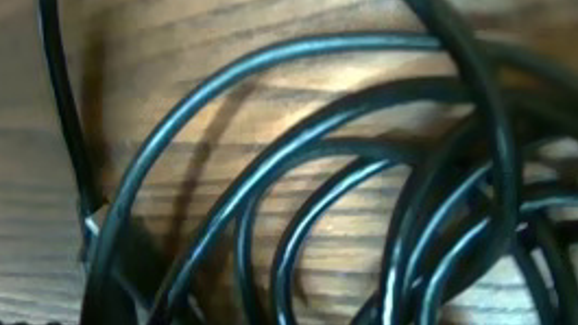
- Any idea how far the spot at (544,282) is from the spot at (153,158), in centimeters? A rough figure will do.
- It comes to 9 centimeters.
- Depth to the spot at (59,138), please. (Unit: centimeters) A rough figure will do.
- Approximately 19 centimeters.
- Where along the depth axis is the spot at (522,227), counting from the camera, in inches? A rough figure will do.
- 5 inches or so.
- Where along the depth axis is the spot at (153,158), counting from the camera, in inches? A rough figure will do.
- Roughly 6 inches.
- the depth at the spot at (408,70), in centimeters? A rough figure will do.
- Roughly 14 centimeters.
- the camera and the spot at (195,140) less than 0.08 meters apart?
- no
